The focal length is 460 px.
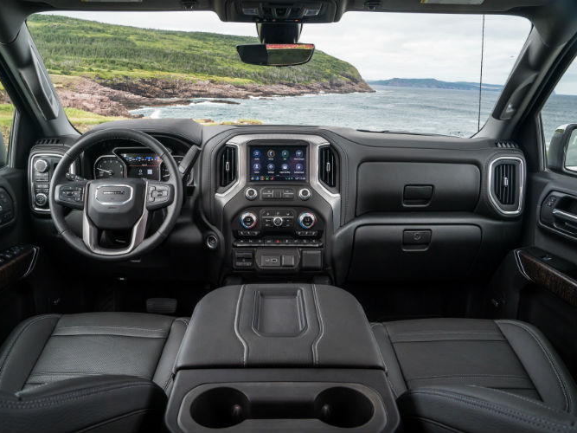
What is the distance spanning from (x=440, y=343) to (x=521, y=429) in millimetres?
1272

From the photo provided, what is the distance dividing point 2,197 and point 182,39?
1.47 m

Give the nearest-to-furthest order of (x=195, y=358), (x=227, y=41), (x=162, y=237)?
(x=195, y=358) → (x=162, y=237) → (x=227, y=41)

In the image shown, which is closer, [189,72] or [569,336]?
[569,336]

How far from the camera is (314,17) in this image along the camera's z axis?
101 inches

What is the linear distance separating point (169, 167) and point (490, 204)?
81.1 inches

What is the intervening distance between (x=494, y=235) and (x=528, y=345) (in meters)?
1.15

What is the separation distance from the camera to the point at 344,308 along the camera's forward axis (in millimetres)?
1831

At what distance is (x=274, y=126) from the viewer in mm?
2979

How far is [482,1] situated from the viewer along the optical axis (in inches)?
102

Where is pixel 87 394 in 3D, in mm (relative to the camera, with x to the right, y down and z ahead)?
(-417, 369, 937)

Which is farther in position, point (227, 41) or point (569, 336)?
point (227, 41)

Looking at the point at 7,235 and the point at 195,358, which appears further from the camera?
the point at 7,235

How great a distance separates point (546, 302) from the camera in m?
2.70

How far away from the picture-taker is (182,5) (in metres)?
2.59

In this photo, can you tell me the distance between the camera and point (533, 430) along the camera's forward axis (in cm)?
84

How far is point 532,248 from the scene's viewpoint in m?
2.94

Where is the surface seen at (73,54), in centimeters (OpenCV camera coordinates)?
(-144, -109, 303)

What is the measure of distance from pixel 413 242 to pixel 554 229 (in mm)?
803

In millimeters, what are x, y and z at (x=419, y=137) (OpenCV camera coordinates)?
(879, -530, 3097)

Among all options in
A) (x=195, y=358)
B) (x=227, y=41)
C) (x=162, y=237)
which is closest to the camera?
(x=195, y=358)

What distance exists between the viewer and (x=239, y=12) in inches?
99.3

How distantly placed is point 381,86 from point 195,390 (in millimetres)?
2444
